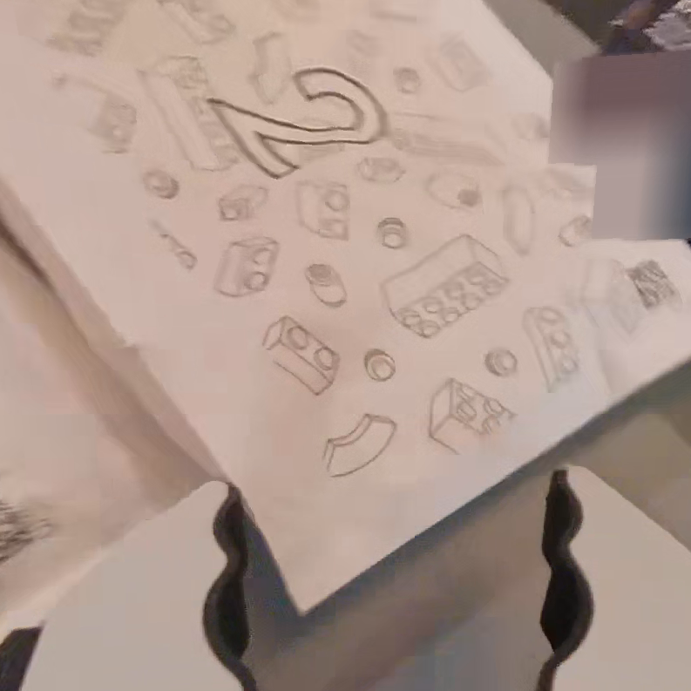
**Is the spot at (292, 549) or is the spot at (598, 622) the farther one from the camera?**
the spot at (292, 549)

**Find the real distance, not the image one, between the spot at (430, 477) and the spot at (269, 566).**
43 millimeters

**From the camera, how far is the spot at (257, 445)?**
146 millimeters

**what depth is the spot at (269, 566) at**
156 millimeters

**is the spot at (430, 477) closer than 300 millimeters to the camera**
yep

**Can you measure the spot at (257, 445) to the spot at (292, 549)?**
23 millimeters

